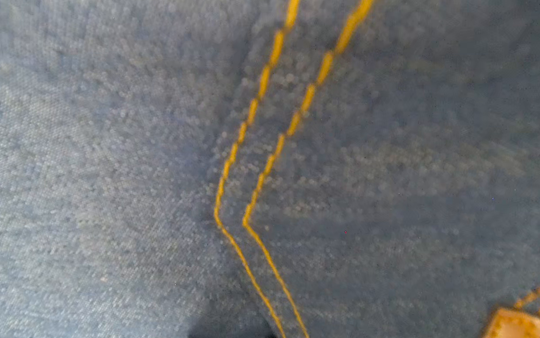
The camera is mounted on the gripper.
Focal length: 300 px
Q: In this picture, how far from the camera is the denim at pixel (x=53, y=158)?
A: About 6.9 cm from the camera.
Q: How far from the camera would you say the surface at (x=495, y=238) is?
A: Somewhere near 7.7 cm.
Q: The surface at (x=237, y=180) — depth?
A: Estimated at 7.5 cm.
Q: Kindly provide the distance between the surface at (x=388, y=172) and the denim at pixel (x=53, y=158).
A: Approximately 8.2 cm.
Q: Compute the depth of the surface at (x=244, y=40) in camera coordinates.
A: The camera is 6.4 cm from the surface at (x=244, y=40).
Q: Checking: how far is the surface at (x=237, y=180) from the surface at (x=530, y=156)?
A: ~6.3 cm
